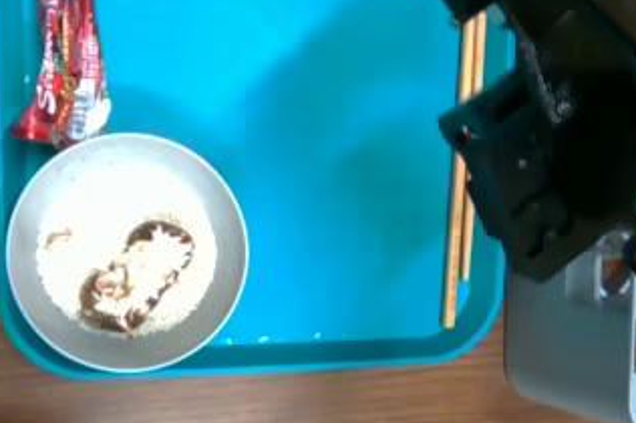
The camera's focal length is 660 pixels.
Q1. Turn this picture through a full turn: is the red wrapper then on the left or right of it?
A1. left

Q2. If only the left half of the picture were kept, would the bowl at (113, 154) be cropped out?
A2. no

